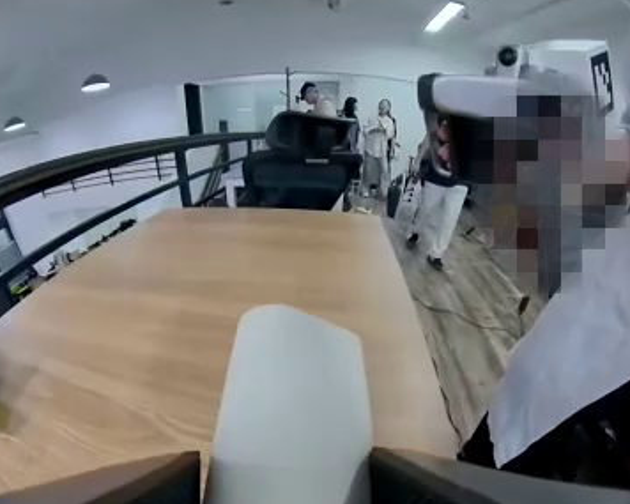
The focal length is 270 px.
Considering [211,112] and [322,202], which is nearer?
[322,202]

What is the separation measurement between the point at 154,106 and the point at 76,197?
3345mm

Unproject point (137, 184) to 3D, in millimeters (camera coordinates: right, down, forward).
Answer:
(-4365, -1897, 5980)

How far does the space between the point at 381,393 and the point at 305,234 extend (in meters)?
0.505

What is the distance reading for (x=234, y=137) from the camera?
6.830ft

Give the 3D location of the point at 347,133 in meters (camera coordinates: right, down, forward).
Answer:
(0.126, -0.451, 1.016)

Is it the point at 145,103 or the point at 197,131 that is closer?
the point at 145,103

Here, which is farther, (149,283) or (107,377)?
(149,283)

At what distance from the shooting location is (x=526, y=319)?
170.8 cm

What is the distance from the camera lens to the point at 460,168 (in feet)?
0.714

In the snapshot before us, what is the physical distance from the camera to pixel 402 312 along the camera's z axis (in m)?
0.420

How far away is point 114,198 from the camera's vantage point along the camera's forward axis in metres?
5.963

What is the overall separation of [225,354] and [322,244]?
1.314ft

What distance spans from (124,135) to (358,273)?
7439 mm

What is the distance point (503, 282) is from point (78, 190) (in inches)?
360.62

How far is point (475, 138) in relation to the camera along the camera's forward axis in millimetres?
201

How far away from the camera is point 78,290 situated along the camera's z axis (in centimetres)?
42.5

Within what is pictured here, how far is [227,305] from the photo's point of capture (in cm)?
40.7

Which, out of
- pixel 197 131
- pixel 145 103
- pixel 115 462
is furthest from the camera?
pixel 197 131

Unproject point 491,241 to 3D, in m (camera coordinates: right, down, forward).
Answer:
(2.202, -0.219, 3.134)

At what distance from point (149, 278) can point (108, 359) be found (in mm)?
230

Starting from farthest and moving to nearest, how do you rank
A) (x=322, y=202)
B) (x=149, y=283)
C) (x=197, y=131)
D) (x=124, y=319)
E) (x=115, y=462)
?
(x=197, y=131)
(x=322, y=202)
(x=149, y=283)
(x=124, y=319)
(x=115, y=462)

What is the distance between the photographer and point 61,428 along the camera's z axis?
0.170 metres
